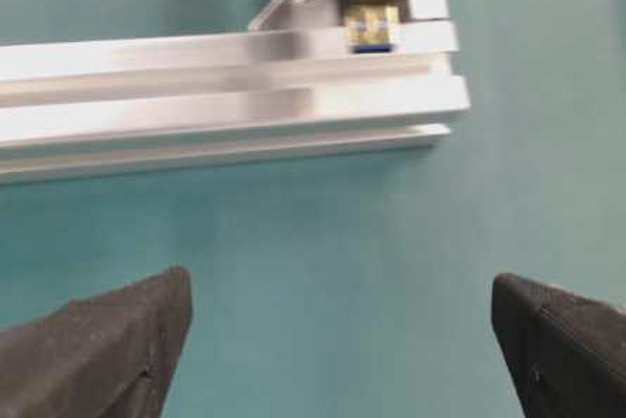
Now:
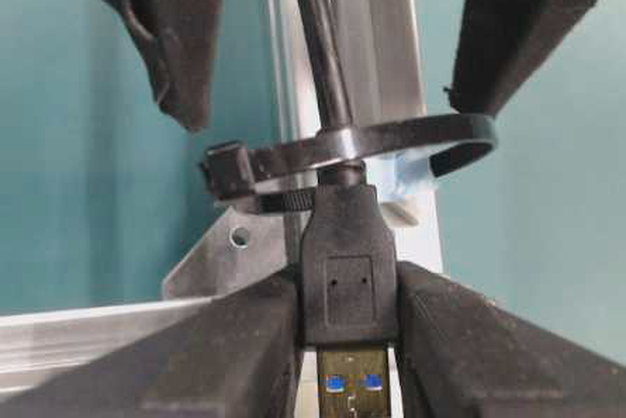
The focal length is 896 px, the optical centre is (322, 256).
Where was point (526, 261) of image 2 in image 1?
[502, 50]
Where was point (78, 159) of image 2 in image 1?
out of view
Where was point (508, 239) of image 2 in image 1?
[488, 36]
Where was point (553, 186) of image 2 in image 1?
[517, 1]
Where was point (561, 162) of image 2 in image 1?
out of view
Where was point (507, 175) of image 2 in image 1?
out of view
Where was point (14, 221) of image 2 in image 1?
[134, 17]
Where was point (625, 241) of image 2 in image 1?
[573, 38]
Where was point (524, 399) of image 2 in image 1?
on the gripper
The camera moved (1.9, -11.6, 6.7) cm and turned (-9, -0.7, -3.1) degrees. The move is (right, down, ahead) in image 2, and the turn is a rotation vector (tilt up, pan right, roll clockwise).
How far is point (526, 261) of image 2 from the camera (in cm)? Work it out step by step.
Same point in image 1: (502, 50)
Lens distortion: small
Without the rotation = (502, 50) rotated by (9, 0.7, 3.1) degrees = (538, -95)
Disparity in y = -95 - 261 = -356 px
Pixels from centre = -95 - 256 = -351 px
Depth = (focal length * move down - pixels from centre * move ahead) / disparity = (896 * (-11.6) - (-351) * 6.7) / (-356) = (-10393.6 - (-2351.7)) / (-356) = -8041.9 / (-356) = 22.6 cm
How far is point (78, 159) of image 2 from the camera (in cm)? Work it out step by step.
Same point in image 1: out of view, so can't triangulate
Estimated depth ~ 20.9 cm
